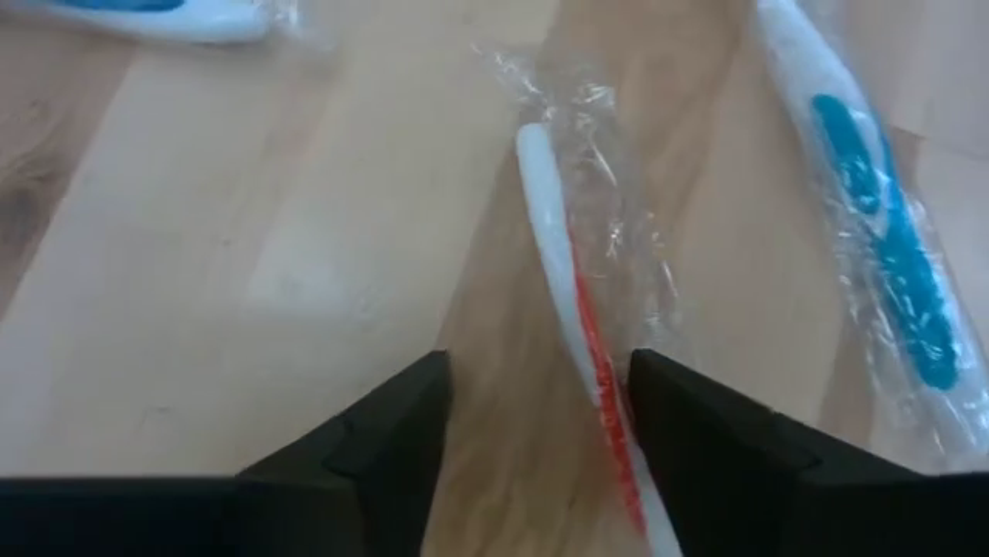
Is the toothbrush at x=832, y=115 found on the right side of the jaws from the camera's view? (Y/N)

Y

